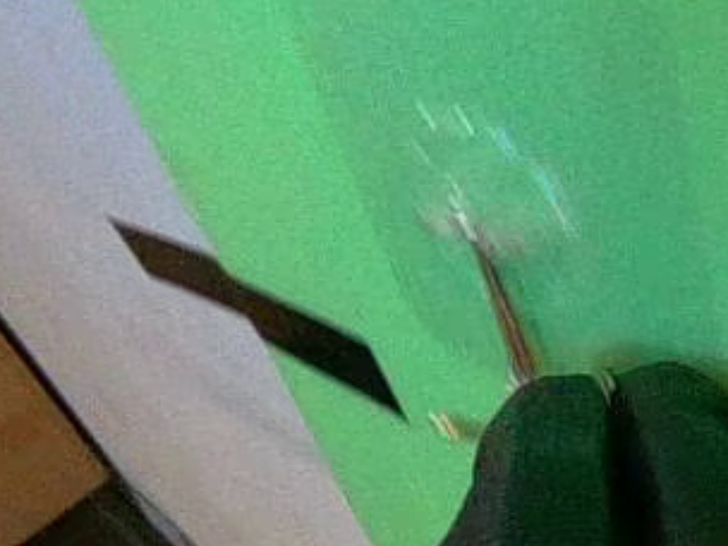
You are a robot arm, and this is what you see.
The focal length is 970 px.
**The point at (528, 173) from the hook near (504, 312), distance in centimetres? Leave out the unit.**
2.2

**Find the distance between the point at (528, 173) and the camera. In centimetres, please. Leave out the unit.**
9.6

**Does the point at (453, 343) lie farther from the camera than the point at (202, 137)? (yes/no)**
no

